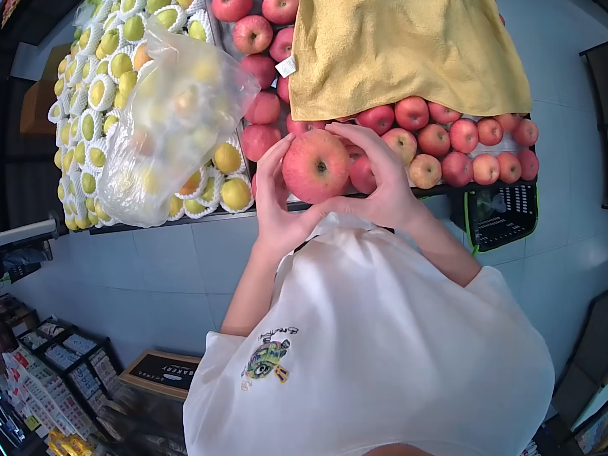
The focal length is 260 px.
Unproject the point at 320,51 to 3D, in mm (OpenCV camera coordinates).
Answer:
(30, -327, 402)

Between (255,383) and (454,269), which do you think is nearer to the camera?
(255,383)

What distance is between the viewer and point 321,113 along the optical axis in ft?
1.59

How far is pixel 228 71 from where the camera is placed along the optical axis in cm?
40.9

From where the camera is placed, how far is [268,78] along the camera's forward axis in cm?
43.6

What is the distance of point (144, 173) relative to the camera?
33.7cm

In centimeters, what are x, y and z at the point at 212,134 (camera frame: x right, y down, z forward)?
(-17.1, -17.3, 44.1)

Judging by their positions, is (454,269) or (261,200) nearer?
(261,200)

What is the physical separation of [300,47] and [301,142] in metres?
0.27

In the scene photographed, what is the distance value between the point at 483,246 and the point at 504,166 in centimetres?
75.2

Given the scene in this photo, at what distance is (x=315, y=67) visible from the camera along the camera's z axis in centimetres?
42.3

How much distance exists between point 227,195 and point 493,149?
664mm

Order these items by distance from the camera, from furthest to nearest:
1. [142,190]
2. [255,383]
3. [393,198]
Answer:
[142,190] > [393,198] > [255,383]

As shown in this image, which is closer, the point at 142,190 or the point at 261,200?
the point at 261,200

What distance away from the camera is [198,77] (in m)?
0.41

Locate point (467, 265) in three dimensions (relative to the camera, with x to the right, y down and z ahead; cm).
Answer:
(25.7, 6.3, 34.9)

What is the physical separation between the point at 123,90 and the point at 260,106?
335mm

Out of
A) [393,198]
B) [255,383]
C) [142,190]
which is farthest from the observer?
[142,190]

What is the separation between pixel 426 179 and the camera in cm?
50.3

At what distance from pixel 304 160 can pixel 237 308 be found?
26.3 centimetres

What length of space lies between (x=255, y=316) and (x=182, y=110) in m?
0.41

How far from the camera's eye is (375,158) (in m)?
0.27

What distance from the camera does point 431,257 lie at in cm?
36.5
